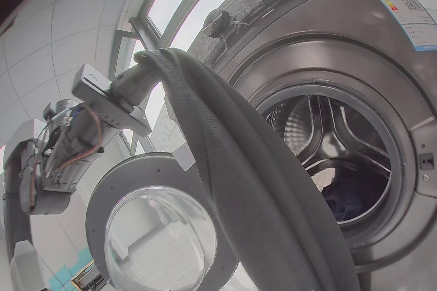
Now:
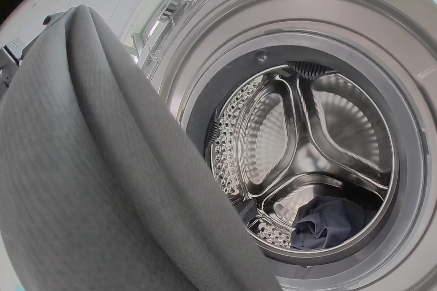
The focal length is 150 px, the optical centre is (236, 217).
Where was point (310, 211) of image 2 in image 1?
[332, 191]
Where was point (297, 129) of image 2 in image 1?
[322, 121]
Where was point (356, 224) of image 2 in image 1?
[366, 203]
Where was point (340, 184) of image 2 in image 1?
[356, 167]
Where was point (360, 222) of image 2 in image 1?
[369, 202]
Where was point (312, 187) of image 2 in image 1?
[334, 169]
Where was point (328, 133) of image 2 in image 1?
[349, 126]
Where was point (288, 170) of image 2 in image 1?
[315, 154]
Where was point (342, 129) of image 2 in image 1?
[361, 125]
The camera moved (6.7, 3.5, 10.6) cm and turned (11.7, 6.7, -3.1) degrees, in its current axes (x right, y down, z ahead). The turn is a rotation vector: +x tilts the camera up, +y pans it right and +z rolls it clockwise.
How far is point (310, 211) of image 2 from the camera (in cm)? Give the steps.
Same point in image 1: (332, 191)
Lens distortion: too large to triangulate
Depth ≈ 34.2 cm
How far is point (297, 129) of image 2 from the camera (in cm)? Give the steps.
Same point in image 1: (322, 121)
Lens distortion: too large to triangulate
Depth ≈ 34.1 cm
